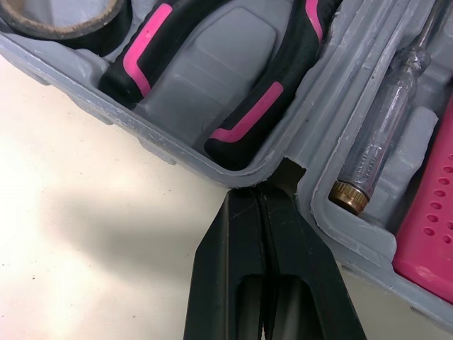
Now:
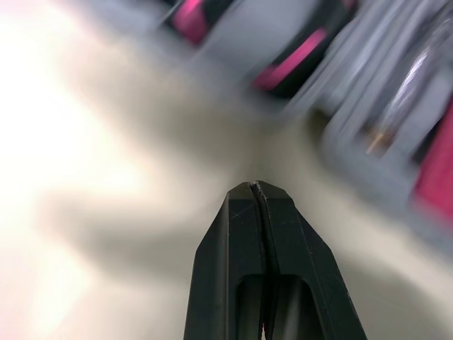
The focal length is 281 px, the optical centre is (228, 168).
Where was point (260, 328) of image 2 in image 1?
on the gripper
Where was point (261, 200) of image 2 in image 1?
on the gripper
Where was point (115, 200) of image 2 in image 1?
[50, 283]
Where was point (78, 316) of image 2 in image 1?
out of view
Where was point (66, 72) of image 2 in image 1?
out of view
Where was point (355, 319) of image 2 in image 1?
on the gripper
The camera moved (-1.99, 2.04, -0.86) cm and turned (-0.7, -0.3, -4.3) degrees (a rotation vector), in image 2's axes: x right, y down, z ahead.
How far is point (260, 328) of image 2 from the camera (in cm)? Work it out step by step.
Same point in image 1: it moves with the camera, so can't triangulate
Estimated depth ≈ 6.1 cm
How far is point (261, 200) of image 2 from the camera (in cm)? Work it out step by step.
Same point in image 1: it moves with the camera, so can't triangulate
Estimated depth ≈ 7.9 cm
